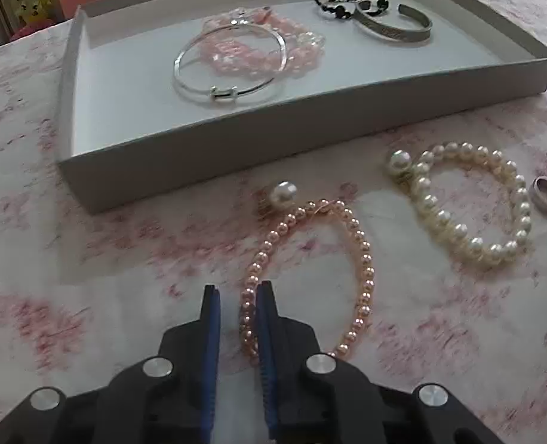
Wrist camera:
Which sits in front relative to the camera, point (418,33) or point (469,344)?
point (469,344)
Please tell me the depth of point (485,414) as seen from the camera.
4.0 inches
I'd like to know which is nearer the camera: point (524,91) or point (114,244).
point (114,244)
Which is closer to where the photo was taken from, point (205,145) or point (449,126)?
point (205,145)
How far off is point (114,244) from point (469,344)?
5.8 inches
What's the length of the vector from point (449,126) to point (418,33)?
4.1 inches
